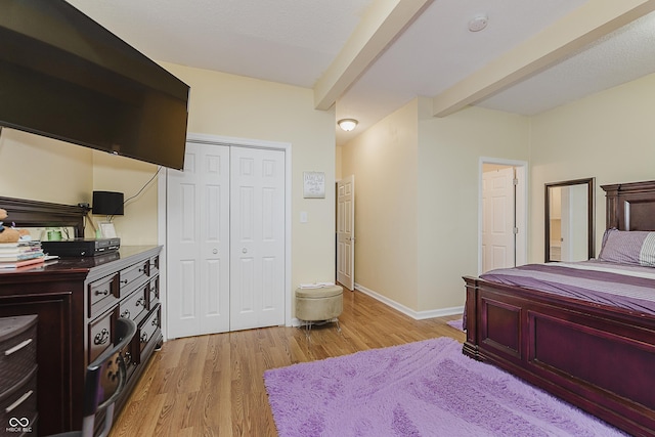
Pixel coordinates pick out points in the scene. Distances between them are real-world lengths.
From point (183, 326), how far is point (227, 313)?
426 mm

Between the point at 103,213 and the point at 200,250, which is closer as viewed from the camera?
the point at 103,213

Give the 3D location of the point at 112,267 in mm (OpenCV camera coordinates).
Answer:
(-1146, 261, 1538)

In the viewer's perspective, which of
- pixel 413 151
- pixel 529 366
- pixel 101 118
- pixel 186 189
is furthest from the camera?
pixel 413 151

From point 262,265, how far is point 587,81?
418cm

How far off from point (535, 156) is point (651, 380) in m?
3.58

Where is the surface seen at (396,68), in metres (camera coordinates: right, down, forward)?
(0.71, -1.54, 2.95)

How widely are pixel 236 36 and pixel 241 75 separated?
67cm

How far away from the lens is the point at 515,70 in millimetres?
2580

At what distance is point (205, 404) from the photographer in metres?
1.85

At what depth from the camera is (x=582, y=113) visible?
3.69 meters

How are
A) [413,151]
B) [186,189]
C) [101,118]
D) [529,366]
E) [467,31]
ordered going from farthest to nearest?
[413,151] → [186,189] → [467,31] → [529,366] → [101,118]

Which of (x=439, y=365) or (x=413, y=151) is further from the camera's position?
(x=413, y=151)

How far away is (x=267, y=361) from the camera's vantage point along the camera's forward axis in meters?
2.41

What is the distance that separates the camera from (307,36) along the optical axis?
240 centimetres

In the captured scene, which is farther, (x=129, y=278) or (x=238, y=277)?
(x=238, y=277)

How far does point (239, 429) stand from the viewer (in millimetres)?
1628

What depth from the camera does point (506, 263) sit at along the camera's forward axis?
445cm

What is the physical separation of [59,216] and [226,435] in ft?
6.19

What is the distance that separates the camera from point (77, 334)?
4.23 feet

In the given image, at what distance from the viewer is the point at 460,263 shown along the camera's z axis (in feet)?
12.4

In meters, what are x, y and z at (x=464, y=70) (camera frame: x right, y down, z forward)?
(1.41, -1.53, 2.98)

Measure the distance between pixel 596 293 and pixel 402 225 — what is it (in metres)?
2.28
